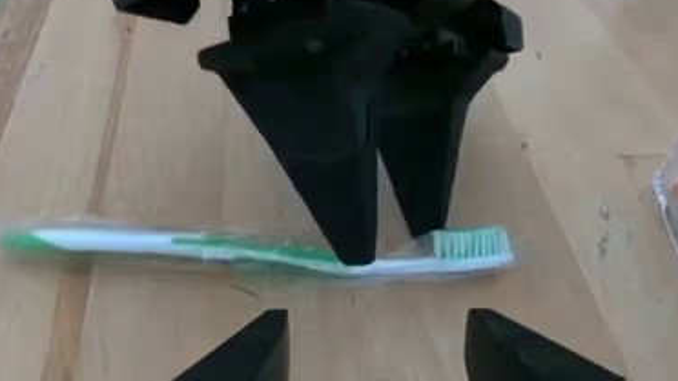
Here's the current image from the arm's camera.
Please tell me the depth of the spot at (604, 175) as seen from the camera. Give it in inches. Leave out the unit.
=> 11
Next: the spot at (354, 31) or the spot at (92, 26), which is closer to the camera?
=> spot at (354, 31)
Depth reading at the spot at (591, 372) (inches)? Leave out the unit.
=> 3
